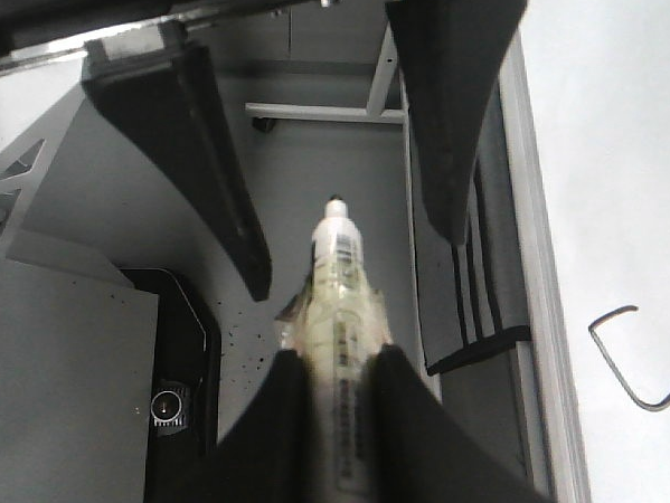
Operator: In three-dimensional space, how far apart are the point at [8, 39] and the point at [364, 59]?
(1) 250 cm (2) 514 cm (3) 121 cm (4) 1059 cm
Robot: 3
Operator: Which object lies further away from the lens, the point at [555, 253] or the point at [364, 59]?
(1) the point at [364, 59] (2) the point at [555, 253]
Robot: 1
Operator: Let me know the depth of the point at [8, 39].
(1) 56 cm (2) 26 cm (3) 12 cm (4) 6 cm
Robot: 3
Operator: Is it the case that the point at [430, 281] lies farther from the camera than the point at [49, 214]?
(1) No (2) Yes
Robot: 1
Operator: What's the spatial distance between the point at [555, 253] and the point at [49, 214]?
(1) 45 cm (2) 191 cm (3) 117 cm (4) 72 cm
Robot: 3
